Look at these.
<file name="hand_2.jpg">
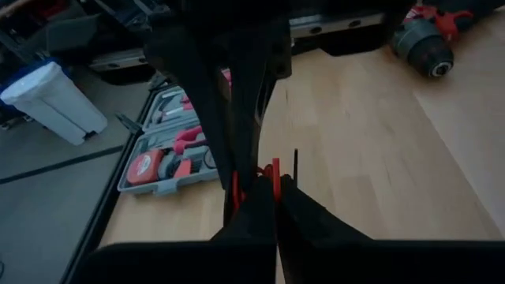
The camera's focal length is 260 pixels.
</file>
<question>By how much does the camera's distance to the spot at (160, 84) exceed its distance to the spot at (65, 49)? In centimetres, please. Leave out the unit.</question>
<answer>46.8</answer>
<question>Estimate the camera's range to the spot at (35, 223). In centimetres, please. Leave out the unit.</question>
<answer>178.7</answer>
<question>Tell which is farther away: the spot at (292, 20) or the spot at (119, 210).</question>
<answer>spot at (119, 210)</answer>
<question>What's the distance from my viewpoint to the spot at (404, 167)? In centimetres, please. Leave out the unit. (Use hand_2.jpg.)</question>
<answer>28.4</answer>
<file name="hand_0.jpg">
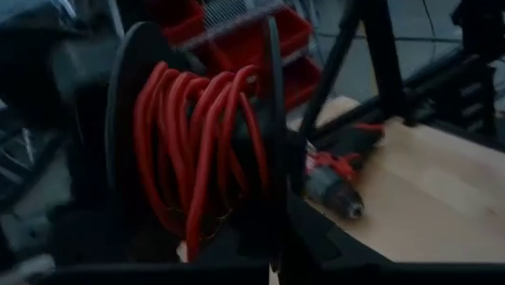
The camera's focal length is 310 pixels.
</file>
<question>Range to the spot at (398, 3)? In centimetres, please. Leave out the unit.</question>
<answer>408.5</answer>
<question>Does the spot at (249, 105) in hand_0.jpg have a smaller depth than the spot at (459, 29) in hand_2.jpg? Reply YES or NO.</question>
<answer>YES</answer>
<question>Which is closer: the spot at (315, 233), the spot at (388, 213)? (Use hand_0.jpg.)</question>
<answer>spot at (315, 233)</answer>
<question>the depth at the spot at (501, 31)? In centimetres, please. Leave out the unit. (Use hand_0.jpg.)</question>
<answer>61.0</answer>
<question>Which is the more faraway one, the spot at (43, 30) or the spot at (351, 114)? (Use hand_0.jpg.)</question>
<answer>spot at (351, 114)</answer>
